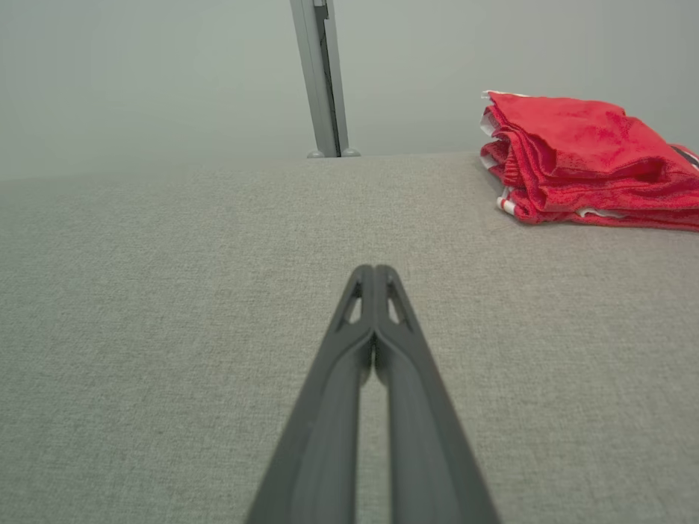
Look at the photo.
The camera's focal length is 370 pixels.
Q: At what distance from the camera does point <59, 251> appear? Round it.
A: 33 centimetres.
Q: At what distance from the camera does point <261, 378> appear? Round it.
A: 21 centimetres.
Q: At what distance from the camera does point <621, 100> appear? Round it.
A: 60 centimetres.
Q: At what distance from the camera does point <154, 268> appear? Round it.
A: 30 centimetres.
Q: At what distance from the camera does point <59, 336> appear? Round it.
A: 25 centimetres.
